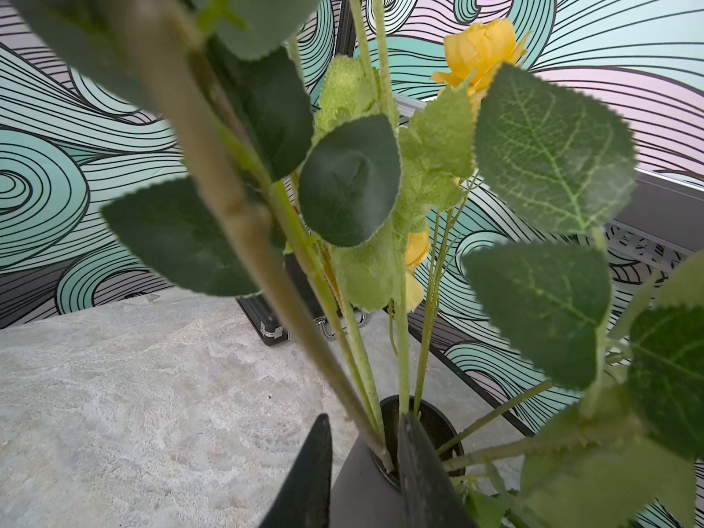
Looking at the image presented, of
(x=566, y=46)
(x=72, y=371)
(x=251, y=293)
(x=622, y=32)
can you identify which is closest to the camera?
(x=251, y=293)

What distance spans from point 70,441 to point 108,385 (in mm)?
72

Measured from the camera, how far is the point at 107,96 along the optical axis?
456 mm

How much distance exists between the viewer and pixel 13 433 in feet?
1.142

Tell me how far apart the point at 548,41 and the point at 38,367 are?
814 millimetres

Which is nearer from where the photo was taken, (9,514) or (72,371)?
(9,514)

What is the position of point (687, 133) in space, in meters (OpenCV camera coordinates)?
(0.383, -0.139, 0.327)

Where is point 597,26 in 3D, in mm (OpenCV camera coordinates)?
(310, -281, 363)

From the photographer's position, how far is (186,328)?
1.720ft

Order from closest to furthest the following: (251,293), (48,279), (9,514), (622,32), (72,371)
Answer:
1. (251,293)
2. (9,514)
3. (622,32)
4. (72,371)
5. (48,279)

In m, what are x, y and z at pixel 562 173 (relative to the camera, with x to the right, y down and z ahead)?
(0.060, -0.024, 0.083)

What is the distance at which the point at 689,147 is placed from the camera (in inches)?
12.87

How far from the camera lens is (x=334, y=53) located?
0.649 metres

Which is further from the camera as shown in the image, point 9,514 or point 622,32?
point 622,32

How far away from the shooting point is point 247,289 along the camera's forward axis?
0.068 meters

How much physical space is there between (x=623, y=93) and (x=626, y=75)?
0.018 meters

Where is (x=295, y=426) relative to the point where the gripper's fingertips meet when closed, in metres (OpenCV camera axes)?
(-0.083, 0.166, 0.331)

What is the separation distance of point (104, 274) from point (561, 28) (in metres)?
0.831

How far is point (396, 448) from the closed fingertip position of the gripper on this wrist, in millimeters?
174

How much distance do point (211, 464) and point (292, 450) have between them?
3.84 inches

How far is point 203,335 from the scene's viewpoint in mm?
518

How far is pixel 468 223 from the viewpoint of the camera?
0.533 m

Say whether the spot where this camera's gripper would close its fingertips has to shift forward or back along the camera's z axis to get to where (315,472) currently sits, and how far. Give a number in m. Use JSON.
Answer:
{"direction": "back", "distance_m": 0.025}

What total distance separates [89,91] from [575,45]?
2.242ft

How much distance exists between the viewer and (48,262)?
0.507 metres

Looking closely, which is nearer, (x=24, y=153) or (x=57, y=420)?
(x=57, y=420)

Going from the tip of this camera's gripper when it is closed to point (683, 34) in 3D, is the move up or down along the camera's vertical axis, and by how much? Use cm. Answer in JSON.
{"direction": "up", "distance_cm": 28.7}
